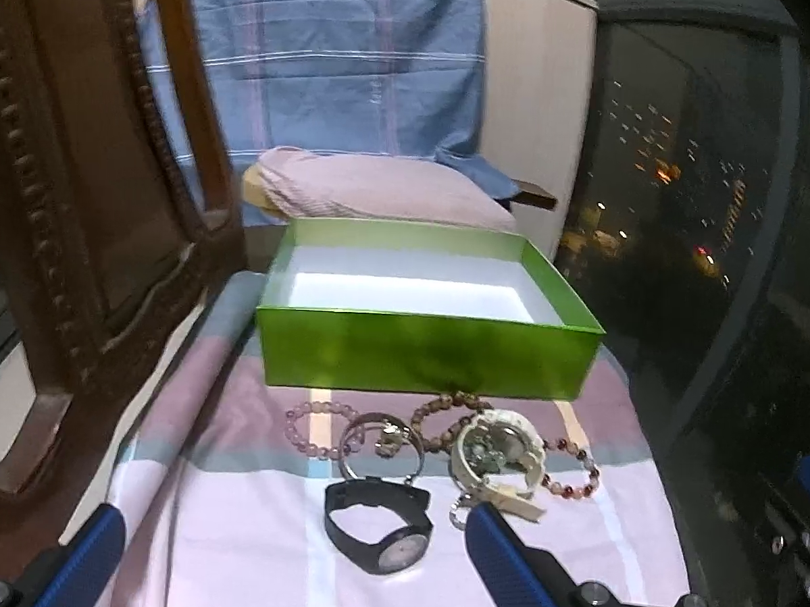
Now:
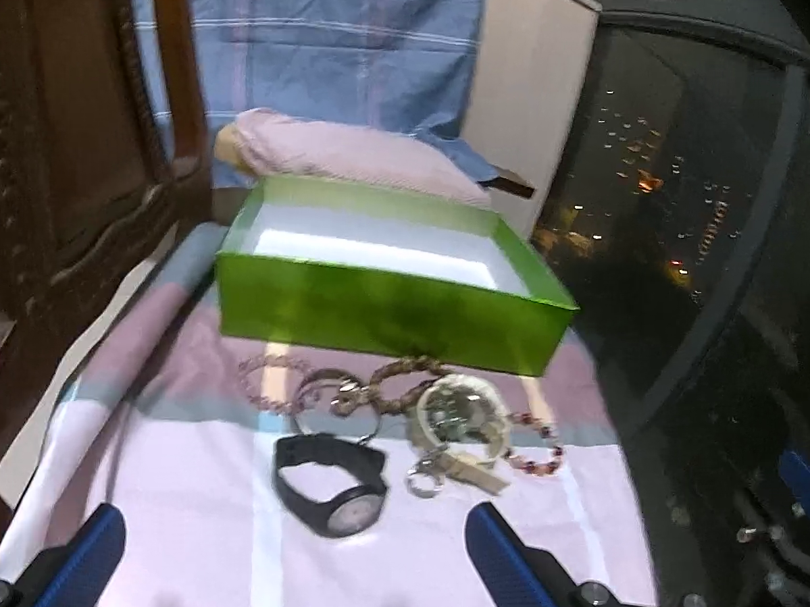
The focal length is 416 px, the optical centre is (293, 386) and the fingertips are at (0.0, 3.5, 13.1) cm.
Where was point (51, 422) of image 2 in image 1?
[112, 481]
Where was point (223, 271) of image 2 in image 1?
[264, 323]
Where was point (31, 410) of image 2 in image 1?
[93, 473]
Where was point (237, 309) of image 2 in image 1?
[279, 358]
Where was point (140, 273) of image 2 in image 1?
[184, 327]
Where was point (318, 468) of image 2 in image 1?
[366, 510]
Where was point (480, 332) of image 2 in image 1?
[514, 363]
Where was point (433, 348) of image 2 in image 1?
[469, 382]
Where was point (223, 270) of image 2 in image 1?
[264, 322]
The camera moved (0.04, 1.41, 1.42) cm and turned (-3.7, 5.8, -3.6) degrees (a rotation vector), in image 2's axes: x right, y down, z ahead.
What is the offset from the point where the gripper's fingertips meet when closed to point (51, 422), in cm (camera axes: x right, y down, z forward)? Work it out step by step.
Same point in image 1: (112, 481)
Lens distortion: too large to triangulate
Estimated depth ~ 18.5 cm
Right of the camera ~ -12.3 cm
Down from the camera ~ 1.8 cm
From the fingertips = (right, down, depth) - fingertips = (-12.3, 1.8, 18.5) - (0.0, 3.5, 13.1) = (-12.3, -1.7, 5.4) cm
Is that point where the fingertips would close? no
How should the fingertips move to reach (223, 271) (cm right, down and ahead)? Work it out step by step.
Same point in image 1: (264, 323)
Lens distortion: too large to triangulate
Estimated depth ~ 27.6 cm
Right of the camera ~ -4.8 cm
Down from the camera ~ -8.0 cm
From the fingertips = (right, down, depth) - fingertips = (-4.8, -8.0, 27.6) - (0.0, 3.5, 13.1) = (-4.8, -11.5, 14.5) cm
Is that point where the fingertips would close? no
